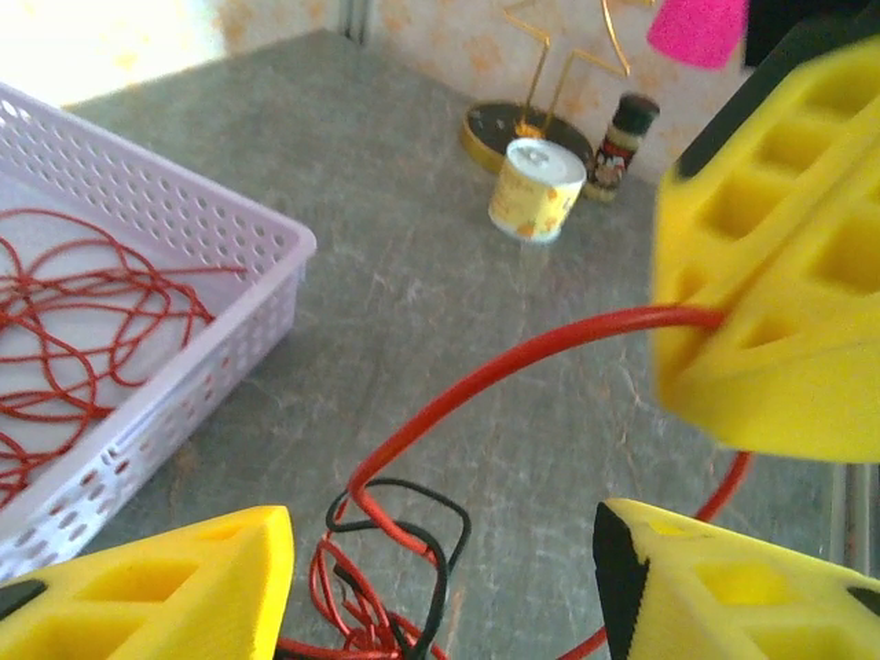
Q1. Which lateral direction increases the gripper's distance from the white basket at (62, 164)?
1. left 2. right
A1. 2. right

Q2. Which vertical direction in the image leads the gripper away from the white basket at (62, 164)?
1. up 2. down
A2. 2. down

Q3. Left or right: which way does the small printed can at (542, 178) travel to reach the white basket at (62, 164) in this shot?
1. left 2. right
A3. 1. left

